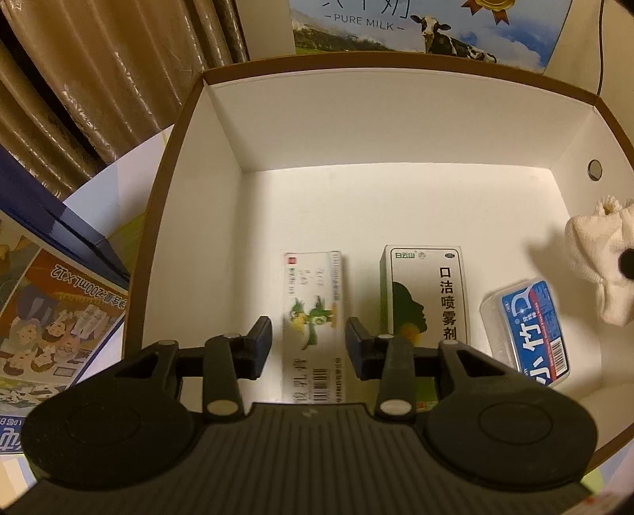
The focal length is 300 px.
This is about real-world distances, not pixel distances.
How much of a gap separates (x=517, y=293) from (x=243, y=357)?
18.3 cm

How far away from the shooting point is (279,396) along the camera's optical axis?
189mm

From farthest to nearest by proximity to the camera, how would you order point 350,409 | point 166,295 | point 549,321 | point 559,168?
1. point 559,168
2. point 549,321
3. point 166,295
4. point 350,409

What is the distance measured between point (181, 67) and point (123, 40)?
0.27m

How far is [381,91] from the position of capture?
179mm

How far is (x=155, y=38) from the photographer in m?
0.73

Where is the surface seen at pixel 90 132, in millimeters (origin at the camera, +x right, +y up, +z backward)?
(-819, 456, -813)

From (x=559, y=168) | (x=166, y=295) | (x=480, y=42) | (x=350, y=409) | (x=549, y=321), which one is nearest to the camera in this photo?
(x=350, y=409)

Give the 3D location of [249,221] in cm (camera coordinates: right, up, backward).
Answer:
(-5.1, 2.8, -24.4)

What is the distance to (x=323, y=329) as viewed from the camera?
180 millimetres

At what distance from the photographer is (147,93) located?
872 millimetres

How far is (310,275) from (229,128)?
0.13m

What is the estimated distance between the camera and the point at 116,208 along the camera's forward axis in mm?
267

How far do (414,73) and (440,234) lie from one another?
0.417 feet

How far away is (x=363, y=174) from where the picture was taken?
252 mm

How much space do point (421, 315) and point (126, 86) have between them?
114.7cm

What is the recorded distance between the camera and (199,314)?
16.0 cm

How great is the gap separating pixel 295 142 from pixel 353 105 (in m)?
0.06

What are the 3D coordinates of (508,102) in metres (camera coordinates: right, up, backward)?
(0.156, 0.120, -0.172)

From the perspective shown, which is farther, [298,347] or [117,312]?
[117,312]

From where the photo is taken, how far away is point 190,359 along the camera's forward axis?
9.0 centimetres

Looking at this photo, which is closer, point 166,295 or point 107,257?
point 166,295
